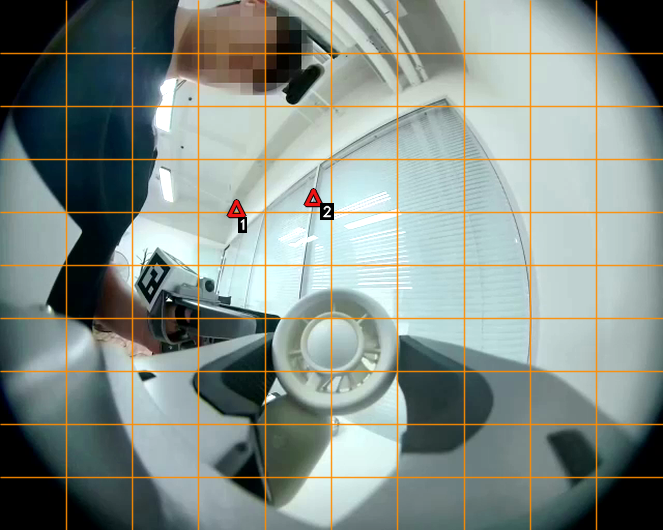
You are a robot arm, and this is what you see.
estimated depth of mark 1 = 349 cm.
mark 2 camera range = 117 cm.
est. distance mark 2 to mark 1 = 339 cm.
